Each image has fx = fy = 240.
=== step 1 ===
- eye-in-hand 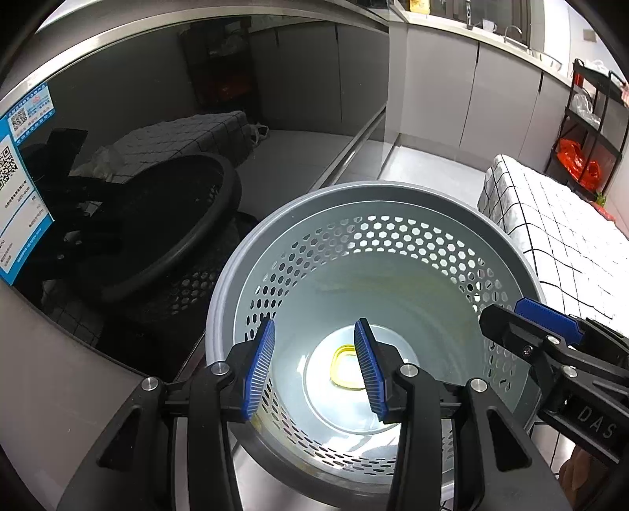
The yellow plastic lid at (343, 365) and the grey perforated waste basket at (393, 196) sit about 242mm from each other.
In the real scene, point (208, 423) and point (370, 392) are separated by 57mm, point to point.
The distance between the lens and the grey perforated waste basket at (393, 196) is 227mm.
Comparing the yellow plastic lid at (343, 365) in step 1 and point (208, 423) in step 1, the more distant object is the yellow plastic lid at (343, 365) in step 1.
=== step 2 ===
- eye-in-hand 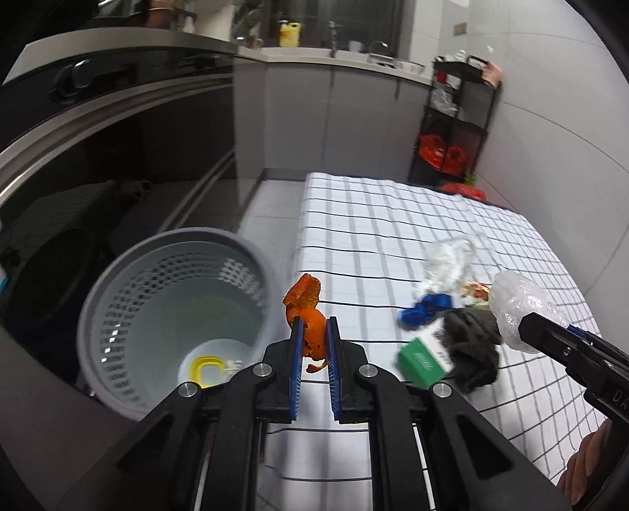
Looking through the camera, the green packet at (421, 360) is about 200mm away.
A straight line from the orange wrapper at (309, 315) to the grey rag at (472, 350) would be 167mm long.
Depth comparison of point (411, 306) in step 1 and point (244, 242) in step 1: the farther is point (411, 306) in step 1.
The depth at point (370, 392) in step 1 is 78mm.
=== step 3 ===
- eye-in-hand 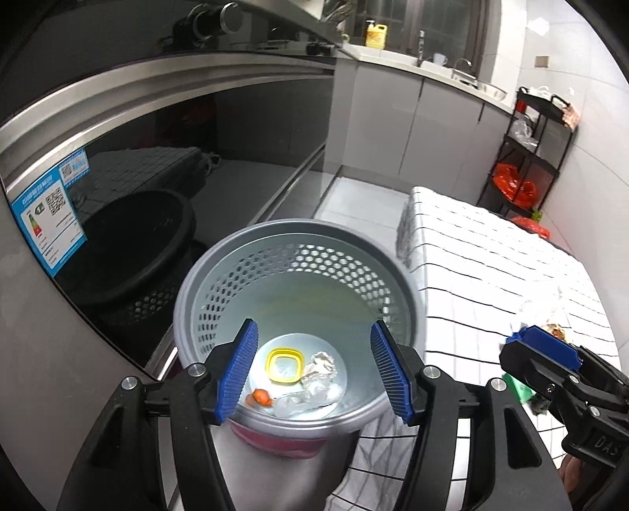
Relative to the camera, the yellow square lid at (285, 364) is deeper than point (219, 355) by 340mm.
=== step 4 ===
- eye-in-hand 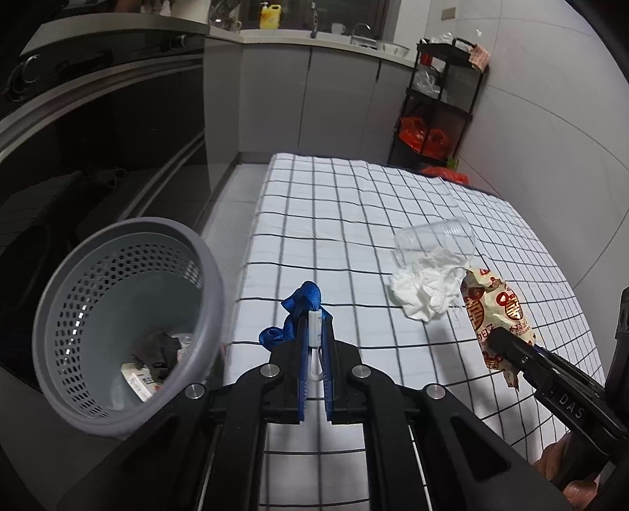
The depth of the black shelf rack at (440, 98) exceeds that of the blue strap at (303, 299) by 599mm.
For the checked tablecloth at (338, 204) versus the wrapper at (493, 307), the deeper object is the checked tablecloth.
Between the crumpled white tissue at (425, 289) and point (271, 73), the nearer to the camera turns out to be the crumpled white tissue at (425, 289).
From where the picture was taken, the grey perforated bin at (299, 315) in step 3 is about 440mm away.
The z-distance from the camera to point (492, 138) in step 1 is 879mm.
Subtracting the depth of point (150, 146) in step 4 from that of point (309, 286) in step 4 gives -288mm.
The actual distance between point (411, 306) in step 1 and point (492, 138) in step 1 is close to 1218mm.
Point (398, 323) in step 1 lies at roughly 323mm from the camera.
